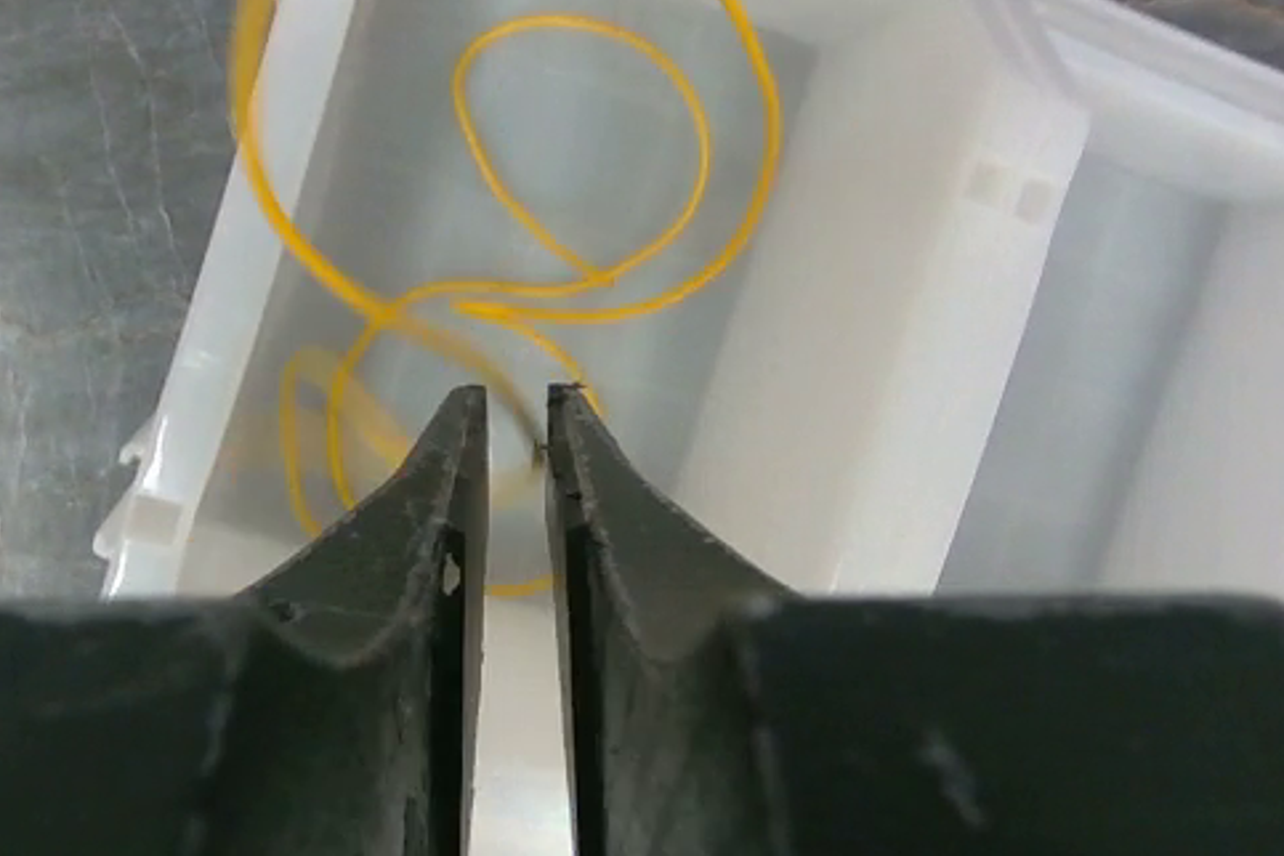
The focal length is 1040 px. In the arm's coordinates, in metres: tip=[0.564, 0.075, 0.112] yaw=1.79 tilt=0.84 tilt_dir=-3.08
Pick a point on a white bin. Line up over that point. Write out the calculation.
White bin: at (1051, 168)
Going straight down, the gripper lands at: (446, 349)
Offset right in the picture ≈ 0.093 m
Offset up in the picture ≈ 0.037 m
Picture right, in the arm's axes = (cos(yaw), sin(yaw)) = (cos(1.79), sin(1.79)) = (-0.217, 0.976)
Picture up, in the arm's axes = (-sin(yaw), cos(yaw)) = (-0.976, -0.217)
Move = offset right × picture right + offset up × picture up = 0.093 × (-0.217, 0.976) + 0.037 × (-0.976, -0.217) = (-0.056, 0.083) m
Target = tip + move = (0.564, 0.075) + (-0.056, 0.083) = (0.508, 0.158) m
Distance to move = √((-0.056)² + 0.083²) = 0.100 m
Lined up already (within 0.02 m)? 0.100 ≥ 0.02, so no
